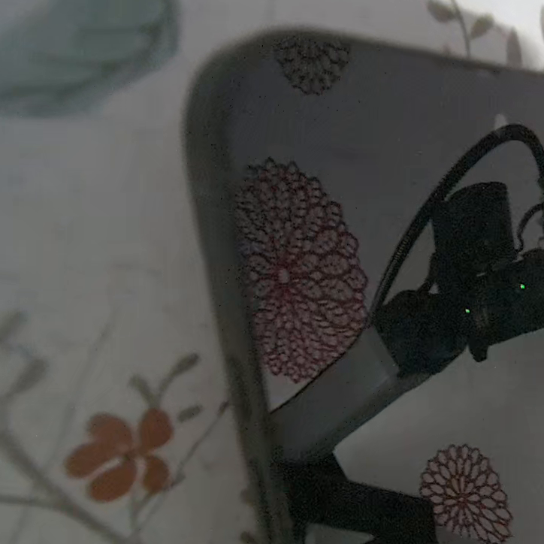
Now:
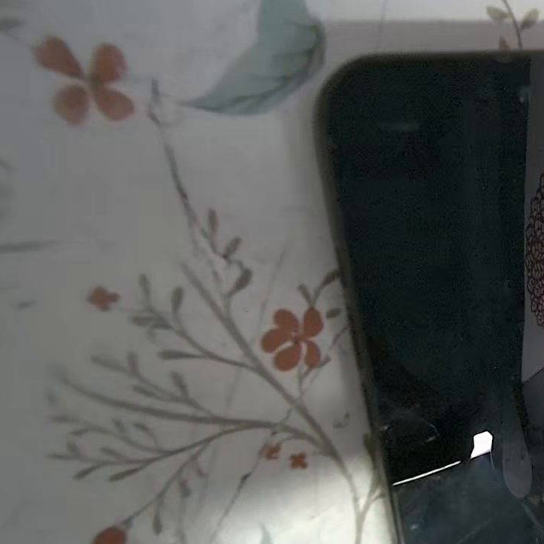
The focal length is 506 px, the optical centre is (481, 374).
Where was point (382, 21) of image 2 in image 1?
out of view
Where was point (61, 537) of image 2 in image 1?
out of view
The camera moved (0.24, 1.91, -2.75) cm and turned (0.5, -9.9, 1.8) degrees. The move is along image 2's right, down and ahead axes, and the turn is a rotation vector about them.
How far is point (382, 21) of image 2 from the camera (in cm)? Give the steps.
Same point in image 1: out of view, so can't triangulate
Depth by eye ≈ 9.8 cm
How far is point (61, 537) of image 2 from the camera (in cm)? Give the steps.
Same point in image 1: out of view, so can't triangulate
Depth by eye ≈ 9.2 cm
